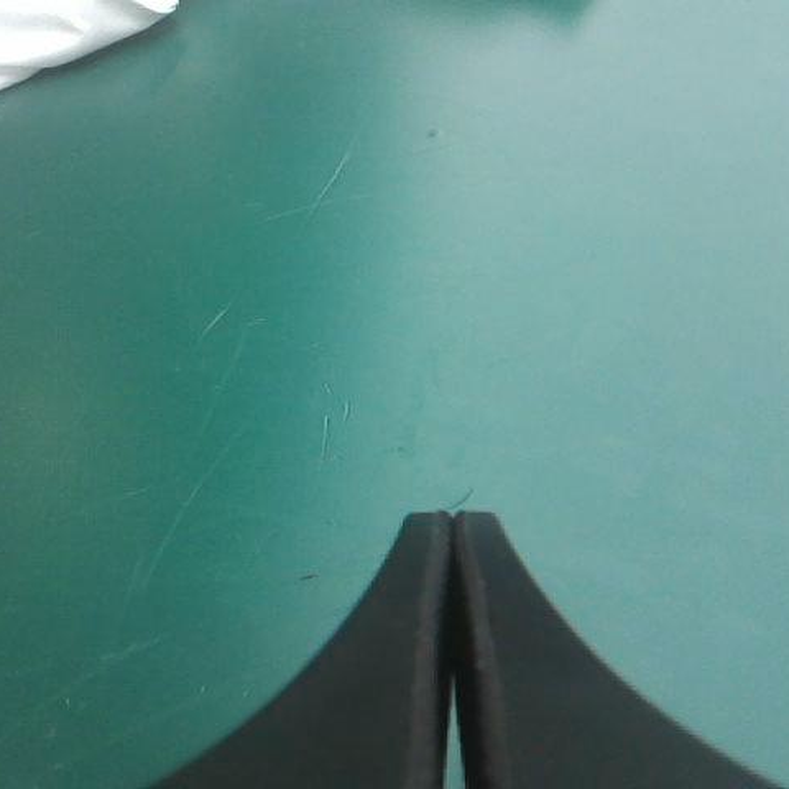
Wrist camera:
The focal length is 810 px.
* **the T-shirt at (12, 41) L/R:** left
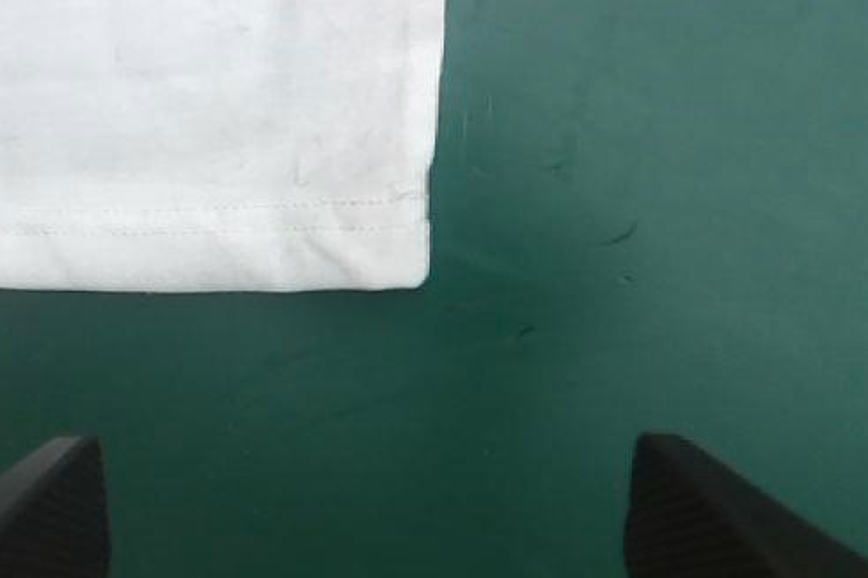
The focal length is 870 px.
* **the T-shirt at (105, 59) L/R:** left
